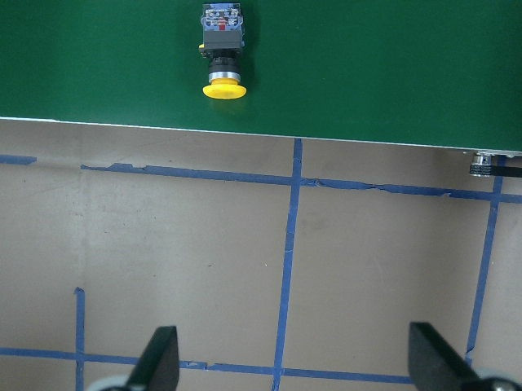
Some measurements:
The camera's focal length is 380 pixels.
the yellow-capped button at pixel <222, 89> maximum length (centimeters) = 4
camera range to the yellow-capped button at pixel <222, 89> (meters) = 0.34
